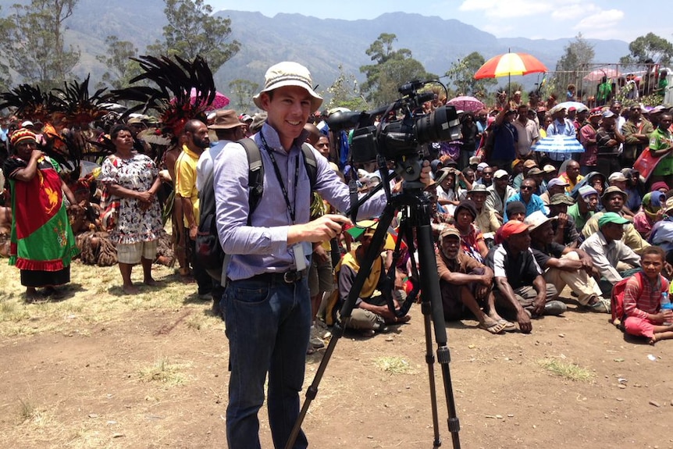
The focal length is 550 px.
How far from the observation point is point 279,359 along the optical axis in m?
2.34

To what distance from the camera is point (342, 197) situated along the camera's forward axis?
2.38 metres

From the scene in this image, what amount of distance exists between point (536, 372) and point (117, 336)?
11.4ft

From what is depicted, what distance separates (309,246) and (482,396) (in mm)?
2068

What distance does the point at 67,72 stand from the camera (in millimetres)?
52750

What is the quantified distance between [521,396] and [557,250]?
8.83ft

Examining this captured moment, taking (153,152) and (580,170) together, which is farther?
(580,170)

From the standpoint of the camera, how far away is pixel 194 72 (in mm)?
6105

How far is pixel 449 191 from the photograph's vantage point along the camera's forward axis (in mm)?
8133

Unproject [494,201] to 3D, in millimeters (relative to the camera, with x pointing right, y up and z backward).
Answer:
(2109, 312, -7375)

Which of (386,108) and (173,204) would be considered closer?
(386,108)

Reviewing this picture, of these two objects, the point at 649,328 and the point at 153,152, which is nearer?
the point at 649,328

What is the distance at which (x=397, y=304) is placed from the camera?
516cm

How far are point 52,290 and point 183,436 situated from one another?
3640mm

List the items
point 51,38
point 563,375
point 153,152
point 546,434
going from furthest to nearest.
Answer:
point 51,38
point 153,152
point 563,375
point 546,434

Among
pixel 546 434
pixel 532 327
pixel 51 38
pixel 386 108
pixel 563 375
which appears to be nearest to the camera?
pixel 386 108

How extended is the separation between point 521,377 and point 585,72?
60.2 ft

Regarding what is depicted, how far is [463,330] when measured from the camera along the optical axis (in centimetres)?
500

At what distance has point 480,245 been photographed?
5.96 metres

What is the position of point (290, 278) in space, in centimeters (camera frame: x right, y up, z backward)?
(-18, -21, -216)

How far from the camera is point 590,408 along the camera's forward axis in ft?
11.6

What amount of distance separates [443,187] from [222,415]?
5.38 meters

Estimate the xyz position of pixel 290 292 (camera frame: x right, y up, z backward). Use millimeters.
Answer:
(-181, -269, -2191)
